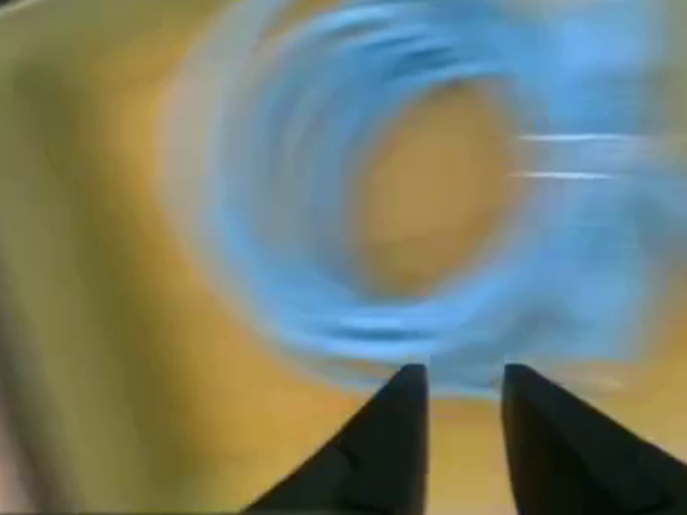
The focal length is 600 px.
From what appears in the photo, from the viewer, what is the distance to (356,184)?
0.775 ft

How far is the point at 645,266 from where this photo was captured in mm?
212

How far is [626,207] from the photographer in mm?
212

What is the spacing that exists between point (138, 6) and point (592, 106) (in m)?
0.17

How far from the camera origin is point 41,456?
27.1 centimetres

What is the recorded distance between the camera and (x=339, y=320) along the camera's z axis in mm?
241

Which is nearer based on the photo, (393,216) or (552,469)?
(552,469)

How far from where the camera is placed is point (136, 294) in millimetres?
257

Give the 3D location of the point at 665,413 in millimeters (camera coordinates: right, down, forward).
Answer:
(124, 60, 218)

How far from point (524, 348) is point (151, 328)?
0.498 feet

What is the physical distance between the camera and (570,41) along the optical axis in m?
0.21

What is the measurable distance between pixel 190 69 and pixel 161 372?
0.12 m

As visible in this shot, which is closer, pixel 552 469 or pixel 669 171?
pixel 552 469

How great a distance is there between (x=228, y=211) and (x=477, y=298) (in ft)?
0.35

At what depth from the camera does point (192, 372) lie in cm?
26.1

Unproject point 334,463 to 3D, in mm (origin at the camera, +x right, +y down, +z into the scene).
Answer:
(-1, 24, 68)

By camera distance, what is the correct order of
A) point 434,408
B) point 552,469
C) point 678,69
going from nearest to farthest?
point 552,469 → point 678,69 → point 434,408

